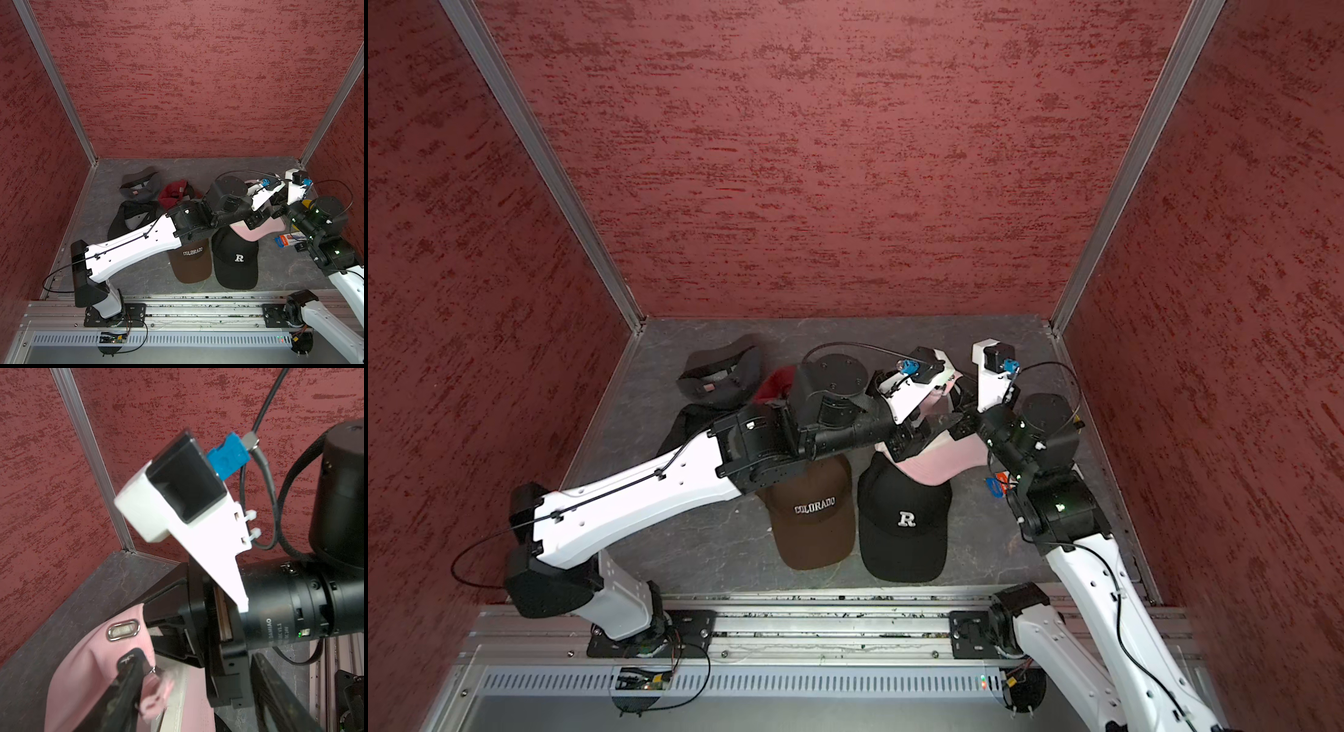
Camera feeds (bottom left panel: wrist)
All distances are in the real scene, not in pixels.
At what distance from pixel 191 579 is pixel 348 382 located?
419 millimetres

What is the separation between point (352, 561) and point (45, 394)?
0.71m

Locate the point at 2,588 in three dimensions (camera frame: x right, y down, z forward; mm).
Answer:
(-430, 87, 527)

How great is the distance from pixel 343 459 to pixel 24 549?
0.66 metres

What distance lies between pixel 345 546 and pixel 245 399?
0.41m

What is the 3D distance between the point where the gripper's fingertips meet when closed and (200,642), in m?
0.04

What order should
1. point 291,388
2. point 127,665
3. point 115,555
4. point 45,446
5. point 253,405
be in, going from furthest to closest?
point 115,555, point 45,446, point 253,405, point 291,388, point 127,665

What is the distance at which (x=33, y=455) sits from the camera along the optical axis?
20.96 inches

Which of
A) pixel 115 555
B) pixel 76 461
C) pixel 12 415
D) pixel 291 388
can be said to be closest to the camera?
pixel 291 388

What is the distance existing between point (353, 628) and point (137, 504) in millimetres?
145

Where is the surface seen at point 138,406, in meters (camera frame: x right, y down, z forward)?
(-0.105, -0.331, 0.512)

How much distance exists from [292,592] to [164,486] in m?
0.10

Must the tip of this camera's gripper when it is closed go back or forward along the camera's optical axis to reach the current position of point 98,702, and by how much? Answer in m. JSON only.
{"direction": "back", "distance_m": 0.025}

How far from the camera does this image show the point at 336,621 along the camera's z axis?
11.6 centimetres

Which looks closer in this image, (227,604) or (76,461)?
(227,604)

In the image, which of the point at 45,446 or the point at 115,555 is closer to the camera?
the point at 45,446

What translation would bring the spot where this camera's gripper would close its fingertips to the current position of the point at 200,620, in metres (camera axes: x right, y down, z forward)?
(0.004, -0.009, 0.031)

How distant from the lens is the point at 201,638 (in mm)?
134

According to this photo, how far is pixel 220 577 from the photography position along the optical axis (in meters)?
0.11

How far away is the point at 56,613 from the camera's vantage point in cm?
65.1

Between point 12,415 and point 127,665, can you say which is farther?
point 12,415

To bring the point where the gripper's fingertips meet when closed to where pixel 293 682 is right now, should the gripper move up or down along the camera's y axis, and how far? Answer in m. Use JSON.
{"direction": "down", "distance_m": 0.213}

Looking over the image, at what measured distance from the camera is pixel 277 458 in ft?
1.40

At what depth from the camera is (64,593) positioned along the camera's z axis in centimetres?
67.4

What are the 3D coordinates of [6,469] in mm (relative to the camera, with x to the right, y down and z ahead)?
(-392, -170, 489)

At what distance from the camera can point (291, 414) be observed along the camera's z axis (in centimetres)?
37.2

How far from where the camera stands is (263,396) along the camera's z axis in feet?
1.24
